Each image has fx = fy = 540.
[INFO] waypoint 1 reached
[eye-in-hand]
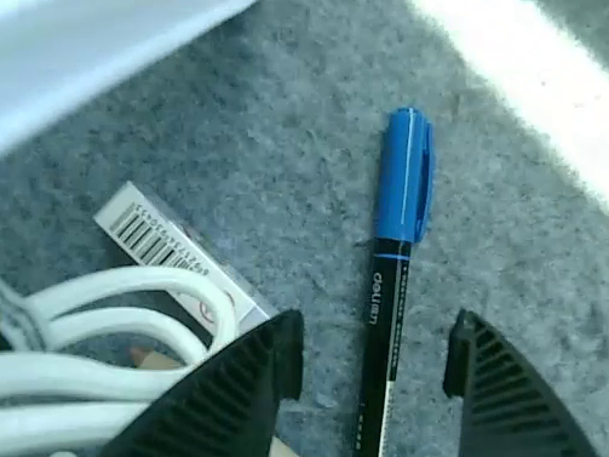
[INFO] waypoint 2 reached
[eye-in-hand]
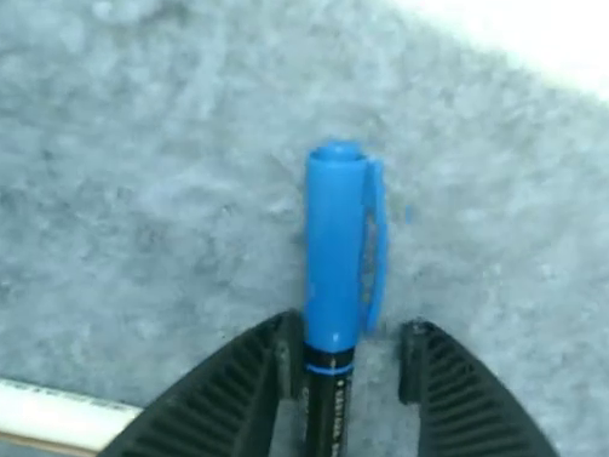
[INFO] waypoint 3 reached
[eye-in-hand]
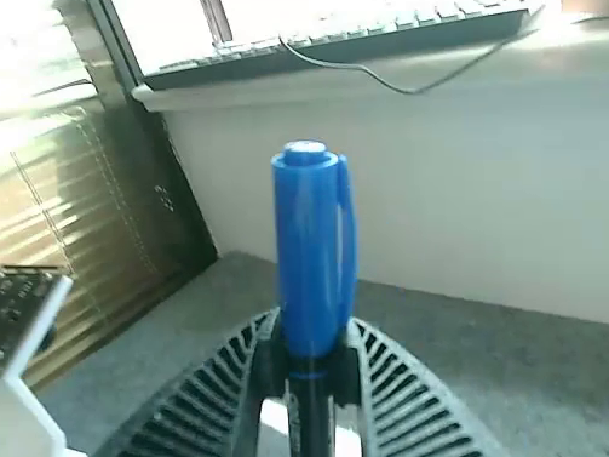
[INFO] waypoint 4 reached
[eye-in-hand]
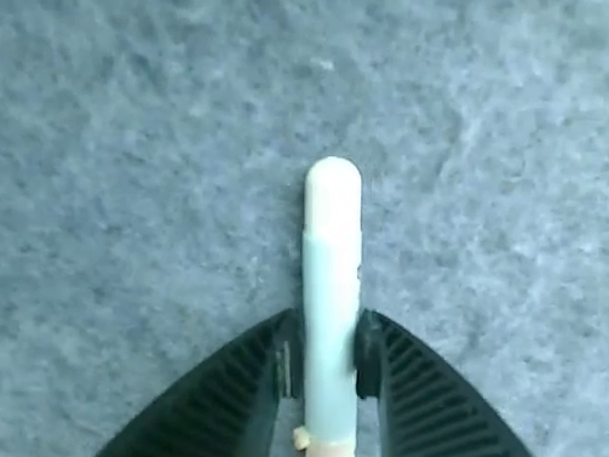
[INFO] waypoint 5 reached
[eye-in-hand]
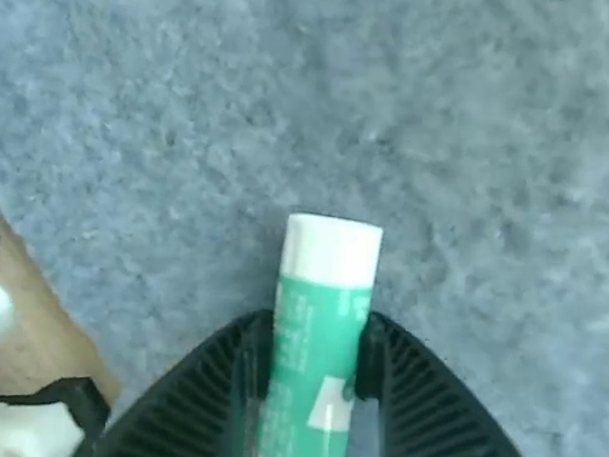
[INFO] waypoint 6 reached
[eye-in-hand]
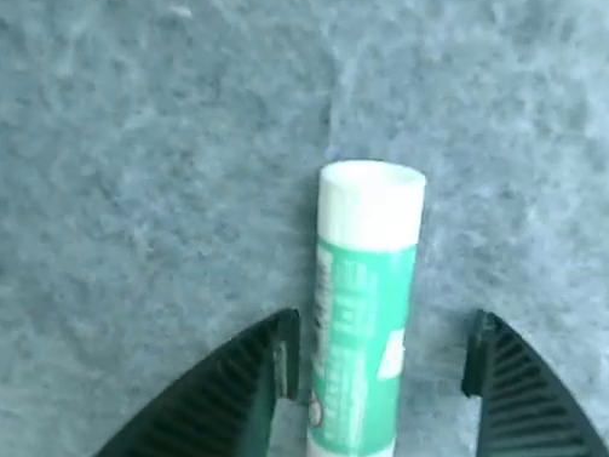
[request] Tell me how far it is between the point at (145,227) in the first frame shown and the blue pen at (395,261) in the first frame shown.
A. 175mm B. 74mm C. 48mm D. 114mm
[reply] B. 74mm
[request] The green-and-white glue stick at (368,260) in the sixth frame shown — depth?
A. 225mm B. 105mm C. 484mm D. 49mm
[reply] B. 105mm
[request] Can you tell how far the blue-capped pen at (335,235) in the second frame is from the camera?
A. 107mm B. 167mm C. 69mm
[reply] A. 107mm
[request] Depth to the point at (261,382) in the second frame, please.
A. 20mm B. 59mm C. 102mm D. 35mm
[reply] C. 102mm
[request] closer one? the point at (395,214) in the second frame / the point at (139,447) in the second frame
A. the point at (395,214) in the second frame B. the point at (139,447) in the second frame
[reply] B. the point at (139,447) in the second frame
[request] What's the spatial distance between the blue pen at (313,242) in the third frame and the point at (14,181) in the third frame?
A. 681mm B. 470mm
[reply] A. 681mm
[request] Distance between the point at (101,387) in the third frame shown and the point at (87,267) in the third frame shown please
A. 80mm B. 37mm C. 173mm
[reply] C. 173mm
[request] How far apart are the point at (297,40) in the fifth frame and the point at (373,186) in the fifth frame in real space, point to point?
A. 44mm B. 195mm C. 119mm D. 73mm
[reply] A. 44mm
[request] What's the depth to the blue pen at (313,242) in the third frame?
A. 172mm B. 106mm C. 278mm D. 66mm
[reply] B. 106mm
